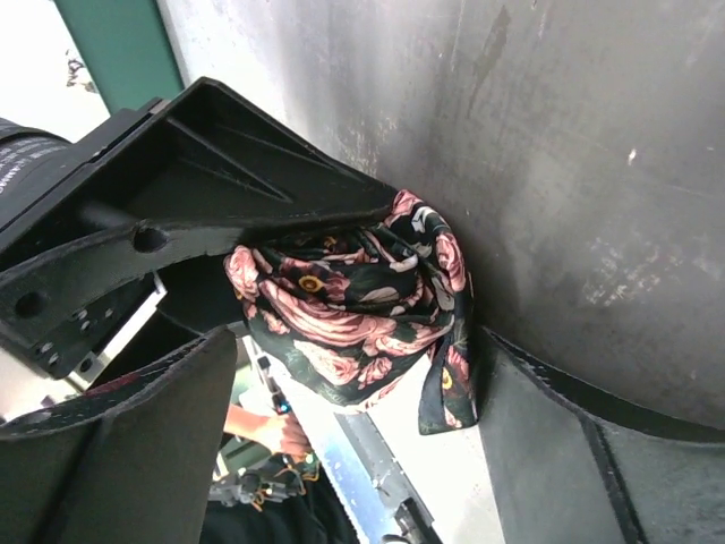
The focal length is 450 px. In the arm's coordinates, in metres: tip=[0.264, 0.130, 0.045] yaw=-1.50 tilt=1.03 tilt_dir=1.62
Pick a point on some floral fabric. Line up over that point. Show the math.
Floral fabric: pixel (348, 305)
Spot straight below the gripper: (351, 336)
Error right in the picture ≈ 0.000 m
Error up in the picture ≈ 0.018 m
Picture right, in the arm's axes = (cos(yaw), sin(yaw)) = (cos(-1.50), sin(-1.50)) = (0.071, -0.997)
Picture up, in the arm's axes = (-sin(yaw), cos(yaw)) = (0.997, 0.071)
Move = error right × picture right + error up × picture up = 0.000 × (0.071, -0.997) + 0.018 × (0.997, 0.071) = (0.018, 0.001) m
Goal = tip + move = (0.264, 0.130) + (0.018, 0.001) = (0.282, 0.131) m
Distance to move = √(0.018² + 0.001²) = 0.018 m
Lined up before the move (within 0.02 m)? 0.018 < 0.02, so yes
